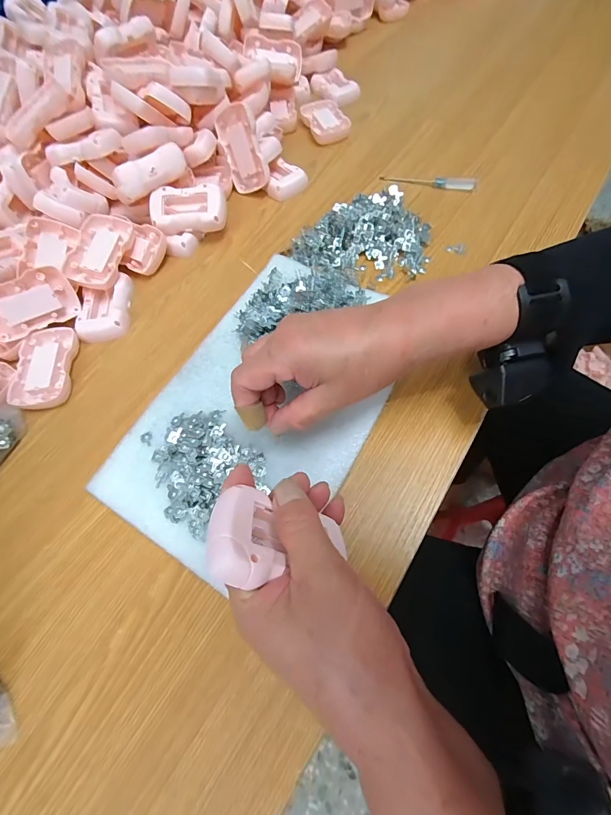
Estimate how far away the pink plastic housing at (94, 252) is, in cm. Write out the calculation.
Edge pixels: (114, 216), (83, 287)
Physical size: about 8.6 cm
Size in pixels = sqrt((114 - 83)^2 + (287 - 216)^2) = 77 px
Focal length: about 360 px
Depth = focal length * physical size / size in pixels = 360 * 8.6 / 77 = 40.2 cm
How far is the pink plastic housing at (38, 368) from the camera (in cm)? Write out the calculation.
Edge pixels: (43, 329), (42, 410)
Physical size: about 8.0 cm
Size in pixels = sqrt((43 - 42)^2 + (410 - 329)^2) = 81 px
Depth = focal length * physical size / size in pixels = 360 * 8.0 / 81 = 35.6 cm
